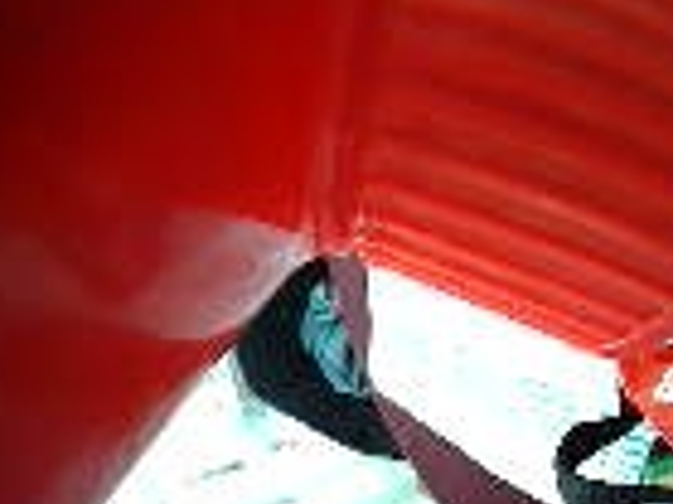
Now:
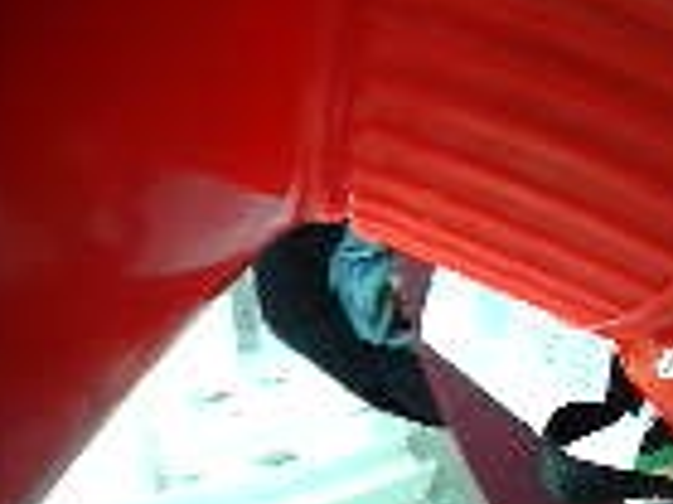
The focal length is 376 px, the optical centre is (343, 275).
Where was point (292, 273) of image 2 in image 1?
[268, 343]
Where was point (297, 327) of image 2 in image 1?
[289, 393]
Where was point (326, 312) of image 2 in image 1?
[308, 376]
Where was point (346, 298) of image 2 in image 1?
[320, 358]
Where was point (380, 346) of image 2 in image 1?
[356, 398]
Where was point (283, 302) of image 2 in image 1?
[270, 374]
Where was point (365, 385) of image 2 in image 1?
[345, 435]
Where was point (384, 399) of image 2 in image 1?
[365, 446]
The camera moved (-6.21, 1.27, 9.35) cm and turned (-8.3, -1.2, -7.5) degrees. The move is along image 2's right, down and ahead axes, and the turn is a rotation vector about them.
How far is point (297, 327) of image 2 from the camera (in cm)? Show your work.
In image 1: (289, 393)
Lens distortion: small
Corrected for the turn = (289, 393) rotated by (8.3, 1.2, 7.5) degrees = (288, 328)
Parallax in x = 288 - 297 = -9 px, too small to triangulate
Depth ≈ 76.6 cm
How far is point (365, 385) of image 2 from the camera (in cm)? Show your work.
In image 1: (345, 435)
Lens distortion: too large to triangulate
Depth ≈ 74.8 cm
